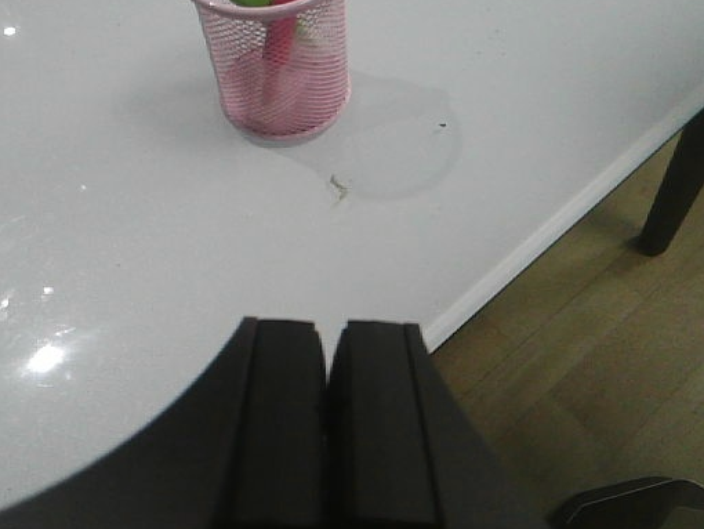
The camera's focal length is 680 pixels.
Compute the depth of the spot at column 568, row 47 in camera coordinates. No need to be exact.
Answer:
Roughly 42 cm
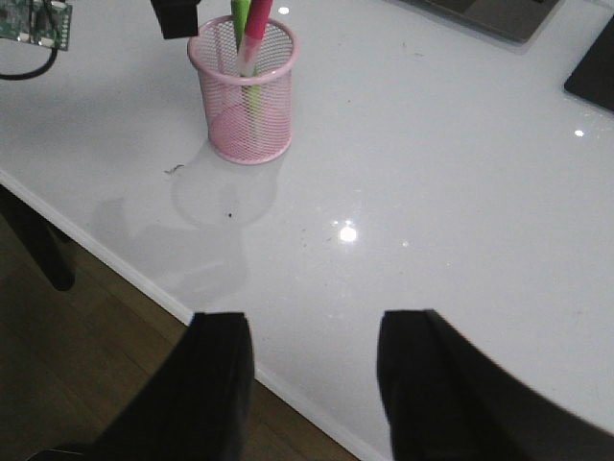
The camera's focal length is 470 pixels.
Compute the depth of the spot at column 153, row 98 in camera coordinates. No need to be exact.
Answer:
Roughly 49 cm
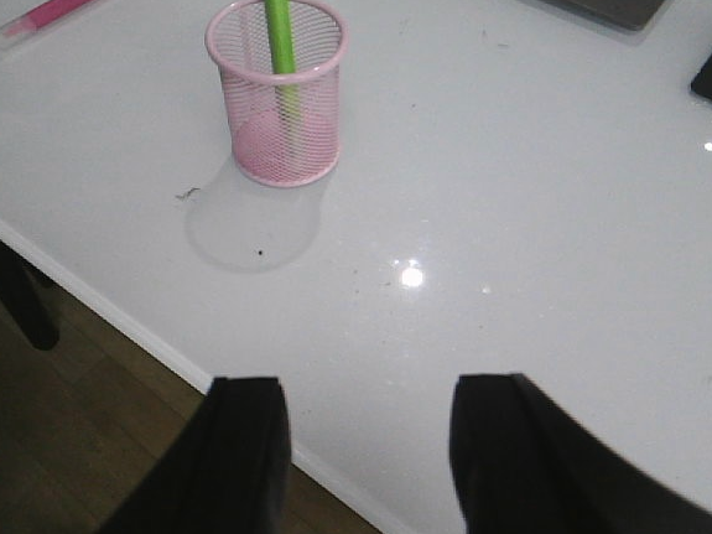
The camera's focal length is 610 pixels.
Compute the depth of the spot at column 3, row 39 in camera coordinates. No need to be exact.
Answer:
Roughly 52 cm
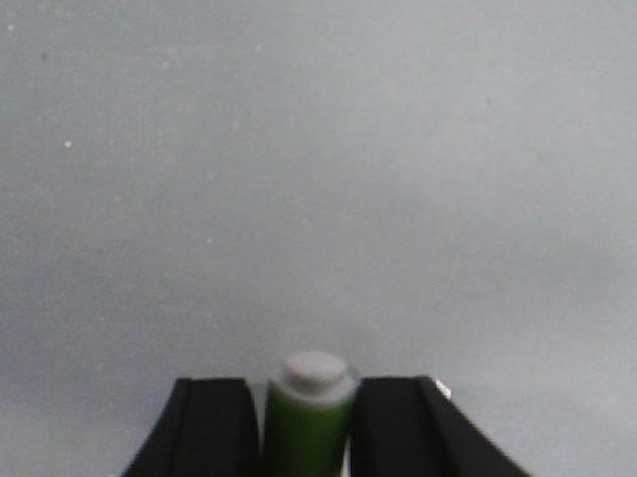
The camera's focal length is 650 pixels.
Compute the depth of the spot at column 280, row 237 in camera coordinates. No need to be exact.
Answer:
Roughly 12 cm
